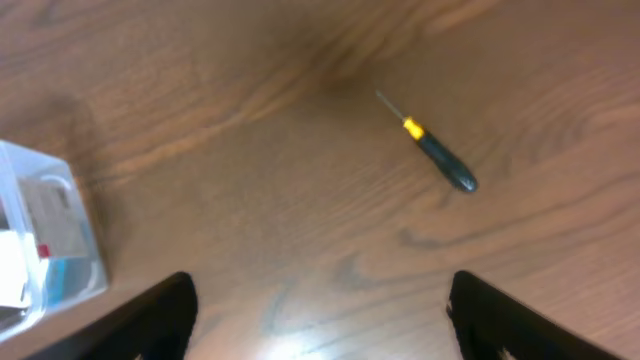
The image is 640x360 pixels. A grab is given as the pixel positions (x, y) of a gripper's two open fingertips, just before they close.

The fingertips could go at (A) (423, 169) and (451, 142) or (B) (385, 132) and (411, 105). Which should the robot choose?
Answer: A

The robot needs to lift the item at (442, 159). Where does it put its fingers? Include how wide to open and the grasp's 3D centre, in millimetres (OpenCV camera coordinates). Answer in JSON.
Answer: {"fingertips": [[423, 167], [452, 142]], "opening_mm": 41, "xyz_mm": [128, -25, 343]}

